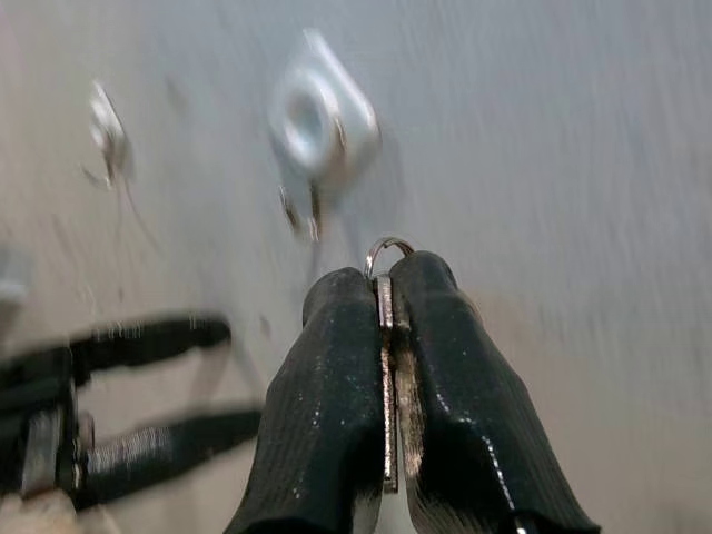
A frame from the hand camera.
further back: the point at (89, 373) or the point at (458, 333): The point at (89, 373)
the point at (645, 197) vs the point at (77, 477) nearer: The point at (645, 197)
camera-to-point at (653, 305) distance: 9cm
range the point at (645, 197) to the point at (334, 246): 10cm
